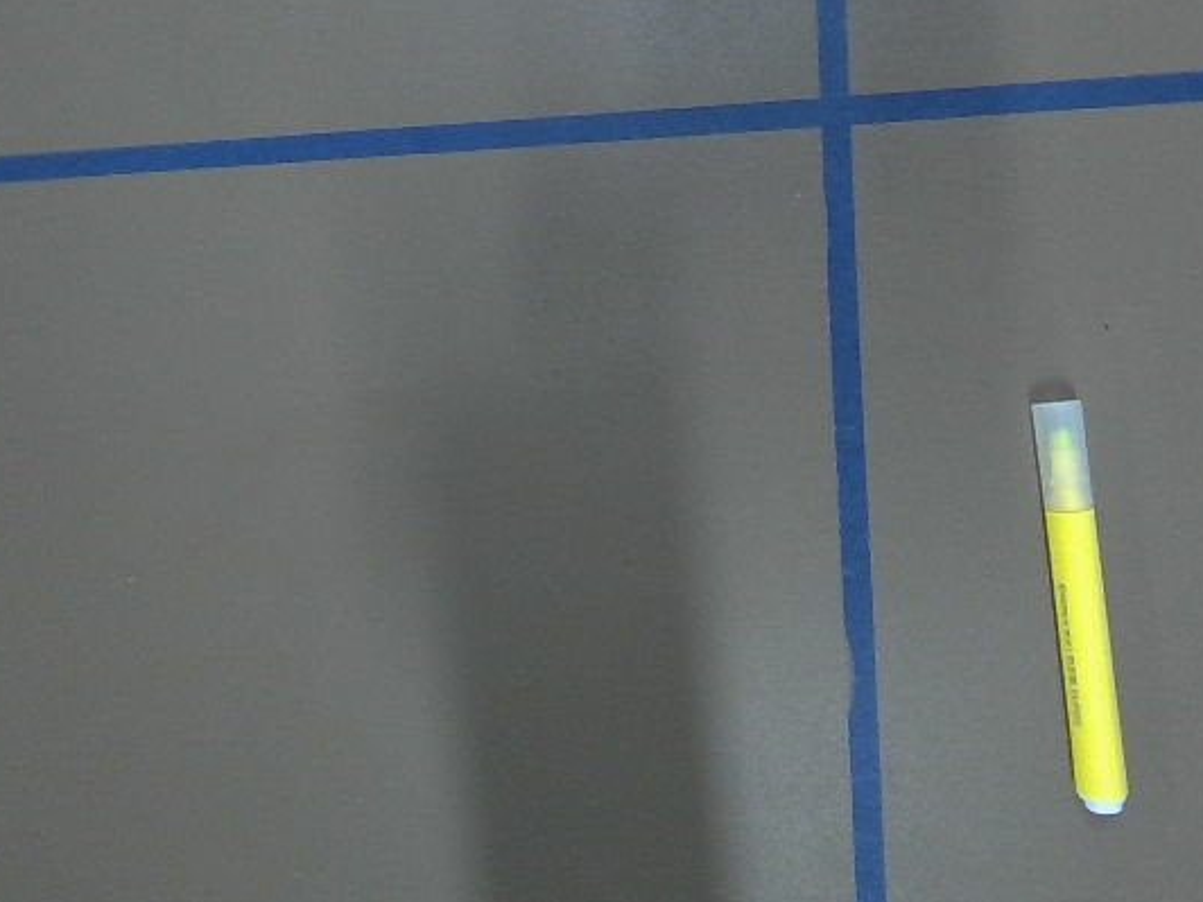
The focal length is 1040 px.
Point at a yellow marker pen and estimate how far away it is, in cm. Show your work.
Pixel: (1086, 652)
Edges: (1055, 403), (1104, 812)
Span in the image = sqrt((1104 - 1055)^2 + (812 - 403)^2) = 412 px
Actual span ≈ 13.5 cm
Depth = focal length * actual span / span in the image = 1040 * 13.5 / 412 = 34.1 cm
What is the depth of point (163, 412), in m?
0.391
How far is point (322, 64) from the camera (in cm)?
38.5
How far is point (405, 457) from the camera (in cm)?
38.0
